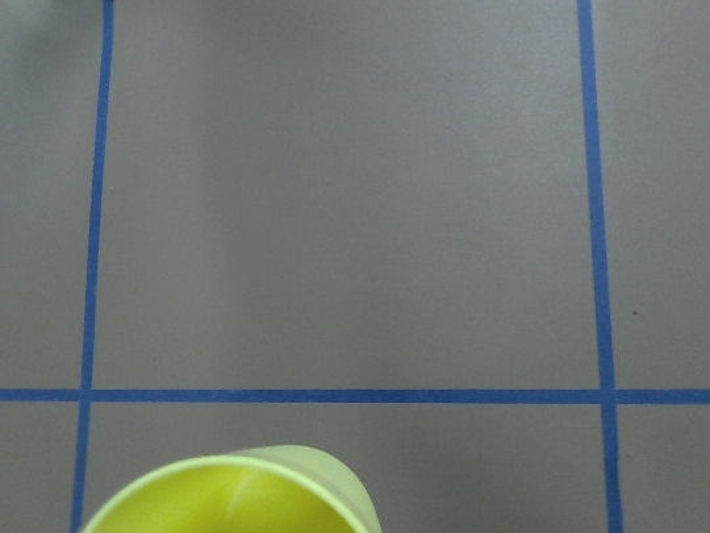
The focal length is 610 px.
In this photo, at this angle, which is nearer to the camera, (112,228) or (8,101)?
(112,228)

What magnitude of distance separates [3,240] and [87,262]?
8.4 centimetres

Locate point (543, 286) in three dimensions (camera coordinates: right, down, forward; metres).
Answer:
(0.135, 0.014, 0.441)

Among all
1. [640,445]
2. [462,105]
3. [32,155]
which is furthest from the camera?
[32,155]

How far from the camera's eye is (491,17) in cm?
47.9

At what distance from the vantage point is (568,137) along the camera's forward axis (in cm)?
45.5

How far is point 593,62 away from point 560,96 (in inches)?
1.41

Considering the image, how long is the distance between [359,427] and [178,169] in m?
0.25

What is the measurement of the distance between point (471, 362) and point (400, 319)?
6.0 centimetres

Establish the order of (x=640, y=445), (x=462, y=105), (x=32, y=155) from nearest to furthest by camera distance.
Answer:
(x=640, y=445) → (x=462, y=105) → (x=32, y=155)

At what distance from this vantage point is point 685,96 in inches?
17.58

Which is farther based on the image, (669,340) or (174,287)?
(174,287)

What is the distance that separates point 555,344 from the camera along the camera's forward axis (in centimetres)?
43.3

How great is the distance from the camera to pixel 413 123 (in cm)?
47.5

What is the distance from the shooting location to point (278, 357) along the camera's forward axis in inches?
18.18

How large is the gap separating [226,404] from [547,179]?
0.29 metres

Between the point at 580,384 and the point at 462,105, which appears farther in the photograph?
the point at 462,105

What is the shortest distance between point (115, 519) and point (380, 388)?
0.953ft

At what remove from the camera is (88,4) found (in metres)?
0.54

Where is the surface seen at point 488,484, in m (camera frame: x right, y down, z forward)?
(0.092, 0.151, 0.425)

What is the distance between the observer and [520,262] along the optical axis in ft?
1.46

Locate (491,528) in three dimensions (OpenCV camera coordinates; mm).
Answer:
(93, 179, 420)

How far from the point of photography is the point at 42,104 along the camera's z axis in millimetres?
529
